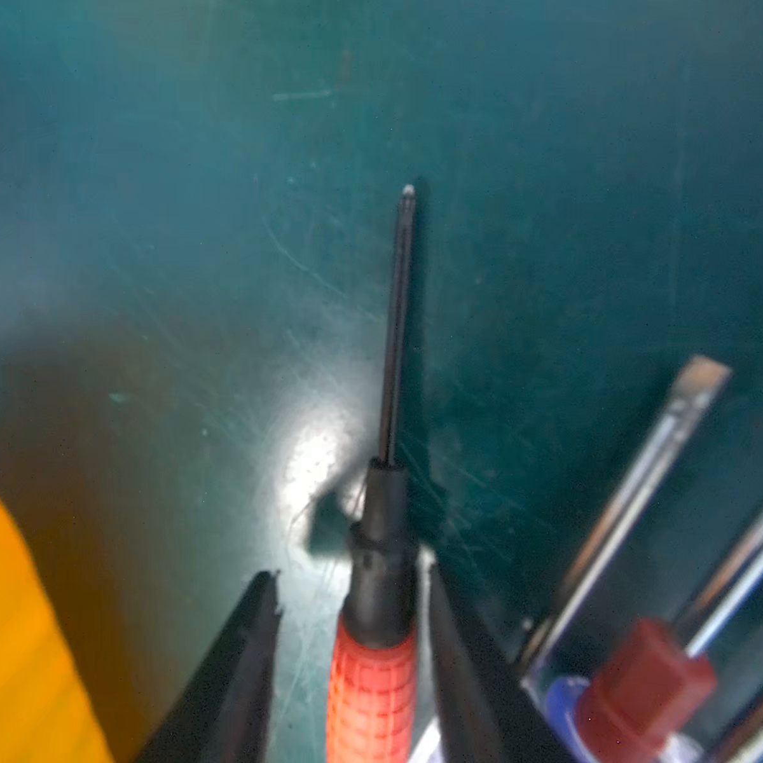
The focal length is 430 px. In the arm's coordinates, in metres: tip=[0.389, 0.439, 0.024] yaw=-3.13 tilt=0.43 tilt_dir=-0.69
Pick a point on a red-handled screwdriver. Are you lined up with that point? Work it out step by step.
Red-handled screwdriver: at (371, 674)
Going straight down, the gripper lands at: (342, 613)
Offset right in the image ≈ 0.009 m
Offset up in the image ≈ -0.005 m
Image right, in the arm's axes = (cos(yaw), sin(yaw)) = (cos(-3.13), sin(-3.13)) = (-1.000, -0.012)
Image up, in the arm's axes = (-sin(yaw), cos(yaw)) = (0.012, -1.000)
Move = offset right * image right + offset up * image up = 0.009 * (-1.000, -0.012) + (-0.005) * (0.012, -1.000) = (-0.009, 0.005) m
Goal = tip + move = (0.389, 0.439) + (-0.009, 0.005) = (0.380, 0.444) m
Distance to move = sqrt((-0.009)^2 + 0.005^2) = 0.010 m
Lined up (within 0.02 m)? 0.010 < 0.02, so yes
